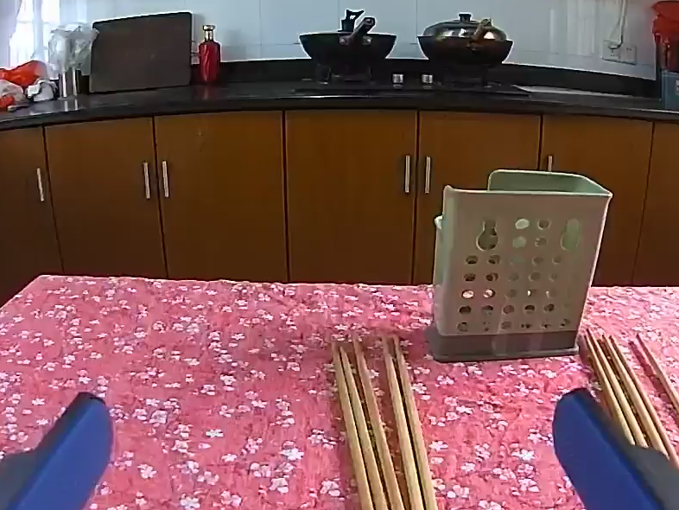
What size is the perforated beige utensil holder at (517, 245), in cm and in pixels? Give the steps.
Actual size ≈ 15.6 cm
Edges: (513, 357), (526, 171)
Size in the image = sqrt((526 - 513)^2 + (357 - 171)^2) = 186 px
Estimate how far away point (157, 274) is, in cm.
161.6
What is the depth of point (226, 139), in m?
1.478
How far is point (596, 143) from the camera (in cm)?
149.6
